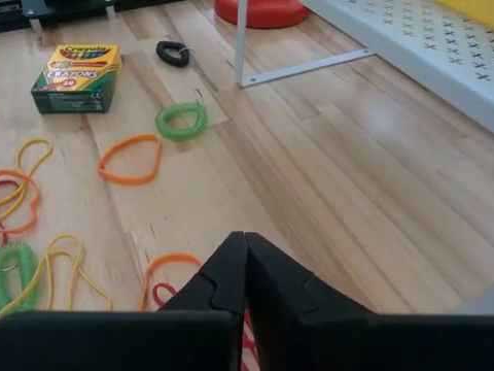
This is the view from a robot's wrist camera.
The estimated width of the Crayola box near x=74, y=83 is 8 cm.
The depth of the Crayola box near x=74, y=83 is 34 cm.
